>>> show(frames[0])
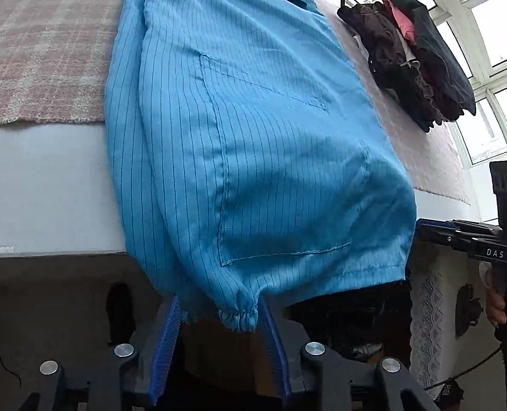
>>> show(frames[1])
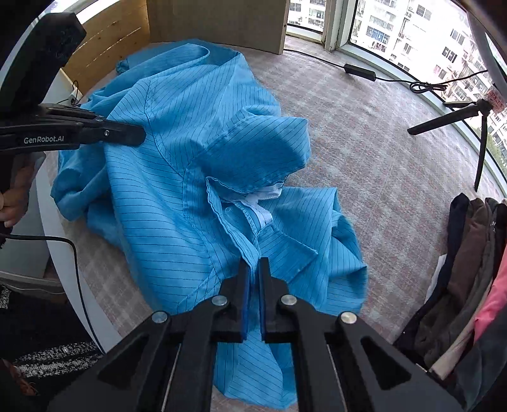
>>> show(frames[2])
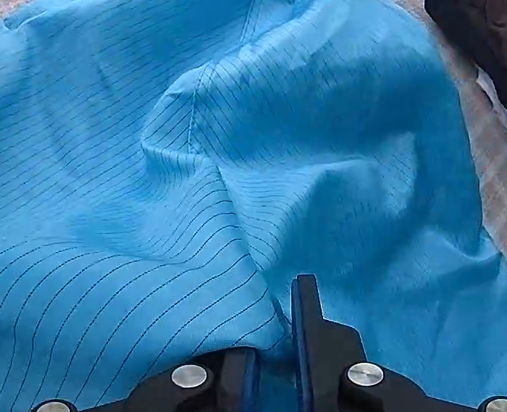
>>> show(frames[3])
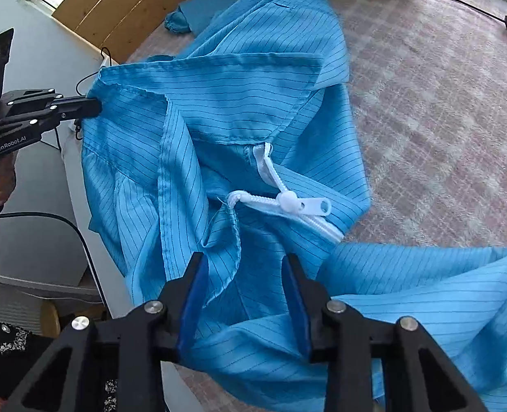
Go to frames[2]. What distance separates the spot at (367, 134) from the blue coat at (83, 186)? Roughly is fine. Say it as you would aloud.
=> sixteen centimetres
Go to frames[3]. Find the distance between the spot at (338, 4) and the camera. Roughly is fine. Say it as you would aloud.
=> twenty-five centimetres
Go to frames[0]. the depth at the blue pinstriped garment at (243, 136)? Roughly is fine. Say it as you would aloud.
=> sixteen centimetres
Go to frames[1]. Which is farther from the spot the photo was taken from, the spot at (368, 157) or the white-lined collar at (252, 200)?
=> the spot at (368, 157)
